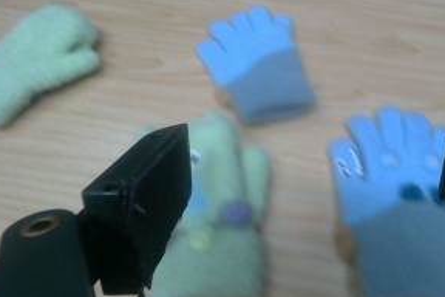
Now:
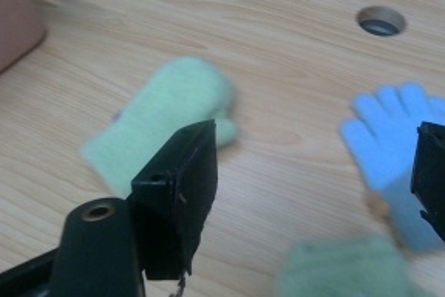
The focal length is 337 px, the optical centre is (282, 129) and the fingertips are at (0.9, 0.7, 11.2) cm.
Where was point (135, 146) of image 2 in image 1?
out of view
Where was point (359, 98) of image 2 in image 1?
[214, 24]
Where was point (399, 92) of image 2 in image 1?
[248, 14]
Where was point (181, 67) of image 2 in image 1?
[44, 14]
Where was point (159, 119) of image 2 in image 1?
[21, 57]
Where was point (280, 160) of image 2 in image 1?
[142, 79]
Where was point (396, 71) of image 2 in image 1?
[252, 3]
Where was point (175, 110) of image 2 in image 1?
[36, 48]
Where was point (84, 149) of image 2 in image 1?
out of view
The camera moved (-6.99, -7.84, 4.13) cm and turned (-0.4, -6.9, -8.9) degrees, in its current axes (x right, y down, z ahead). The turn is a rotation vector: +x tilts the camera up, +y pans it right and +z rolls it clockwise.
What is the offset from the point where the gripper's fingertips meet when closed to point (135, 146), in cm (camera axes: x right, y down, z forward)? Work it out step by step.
In image 1: out of view, so can't triangulate
Depth ~ 22.3 cm
Right of the camera = (x - centre x) * depth / focal length = (135 - 282) * 22.3 / 337 = -9.7 cm
Down from the camera = (y - centre y) * depth / focal length = (146 - 129) * 22.3 / 337 = 1.1 cm
From the fingertips = (right, down, depth) - fingertips = (-9.7, 1.1, 22.3) - (0.9, 0.7, 11.2) = (-10.6, 0.4, 11.1) cm
Between the fingers? no
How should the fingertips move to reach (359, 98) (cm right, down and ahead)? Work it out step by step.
In image 1: (214, 24)
Lens distortion: small
With the camera's turn undone = (214, 24) rotated by (0.4, 6.9, 8.9) degrees = (272, 17)
Parallax in x = 272 - 359 = -87 px
Pixels from centre = 272 - 282 = -10 px
Depth = (focal length * move right - pixels from centre * move ahead) / parallax = (337 * (-6.99) - (-10) * 4.13) / (-87) = (-2355.63 - (-41.3)) / (-87) = -2314.33 / (-87) = 26.6 cm
Right of the camera = (x - centre x) * depth / focal length = (359 - 282) * 26.6 / 337 = 6.1 cm
Down from the camera = (y - centre y) * depth / focal length = (98 - 129) * 26.6 / 337 = -2.4 cm
From the fingertips = (right, down, depth) - fingertips = (6.1, -2.4, 26.6) - (0.9, 0.7, 11.2) = (5.2, -3.1, 15.4) cm
Between the fingers? no
